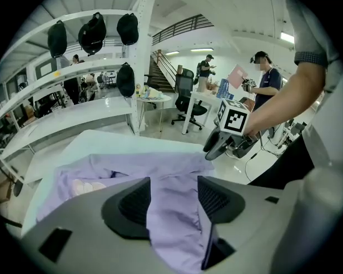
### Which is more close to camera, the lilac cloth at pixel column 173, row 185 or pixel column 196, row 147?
The lilac cloth at pixel column 173, row 185 is in front.

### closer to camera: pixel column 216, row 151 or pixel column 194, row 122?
Pixel column 216, row 151, it seems.

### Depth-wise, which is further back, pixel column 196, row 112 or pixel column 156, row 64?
Pixel column 156, row 64 is deeper.

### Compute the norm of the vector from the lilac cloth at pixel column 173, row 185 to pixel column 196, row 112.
About 1411mm, straight-line.

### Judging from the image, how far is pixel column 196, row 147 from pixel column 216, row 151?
About 106mm, straight-line.

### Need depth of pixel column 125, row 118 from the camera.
The depth is 1314mm.

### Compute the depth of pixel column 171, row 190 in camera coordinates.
Looks like 186mm.

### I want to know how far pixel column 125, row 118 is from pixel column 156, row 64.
About 4660mm apart.

